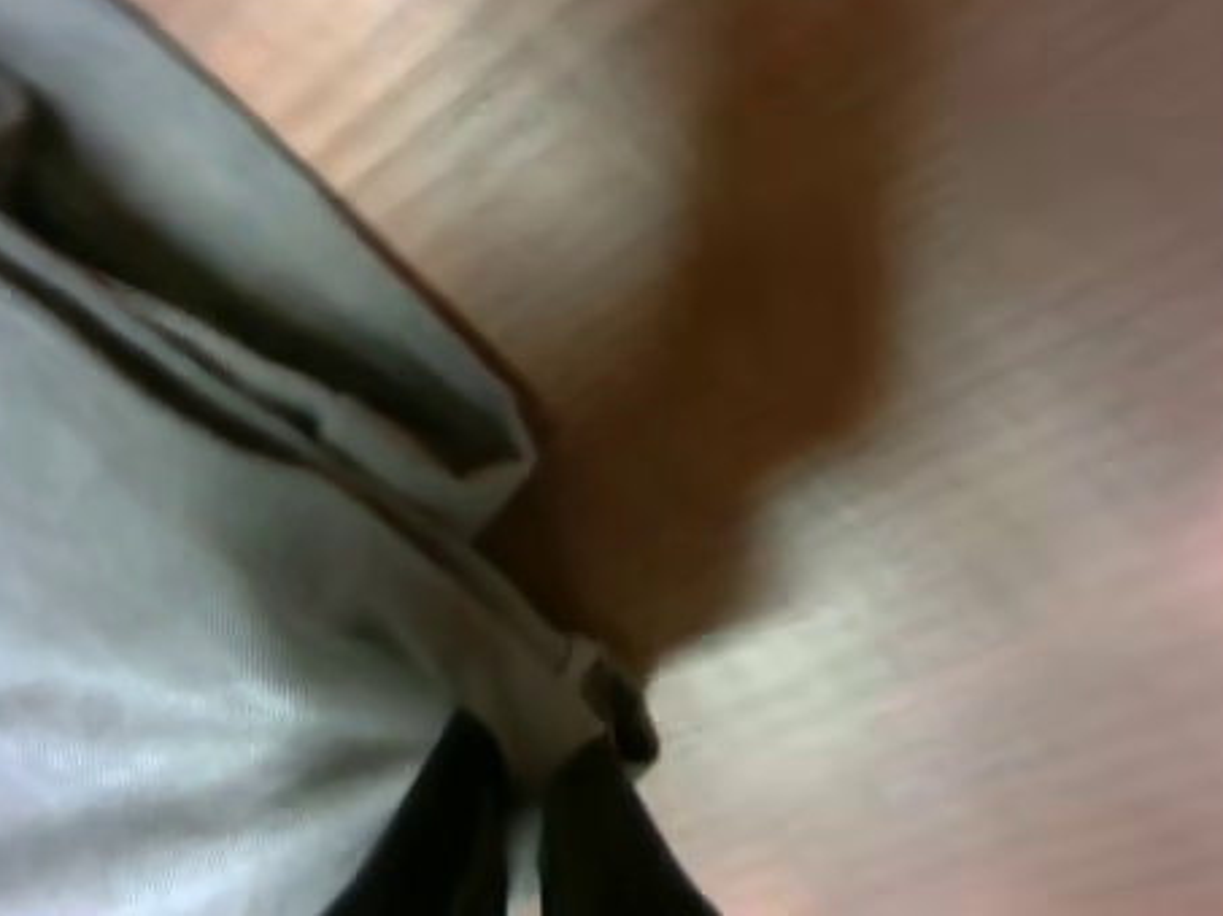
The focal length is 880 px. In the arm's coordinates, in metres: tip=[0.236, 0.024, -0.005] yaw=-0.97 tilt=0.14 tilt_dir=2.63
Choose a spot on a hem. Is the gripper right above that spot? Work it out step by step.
Hem: pixel (544, 728)
Going straight down, the gripper lands at: (527, 699)
Error right in the image ≈ 0.003 m
Error up in the image ≈ 0.009 m (measured in the arm's xy plane; from this camera angle, the point appears below the landing spot)
Image right, in the arm's axes = (cos(yaw), sin(yaw)) = (cos(-0.97), sin(-0.97)) = (0.565, -0.825)
Image up, in the arm's axes = (-sin(yaw), cos(yaw)) = (0.825, 0.565)
Move = error right * image right + error up * image up = 0.003 * (0.565, -0.825) + 0.009 * (0.825, 0.565) = (0.009, 0.003) m
Goal = tip + move = (0.236, 0.024) + (0.009, 0.003) = (0.245, 0.027) m
Length of the move = sqrt(0.009^2 + 0.003^2) = 0.009 m
Lined up (within 0.02 m)? 0.009 < 0.02, so yes
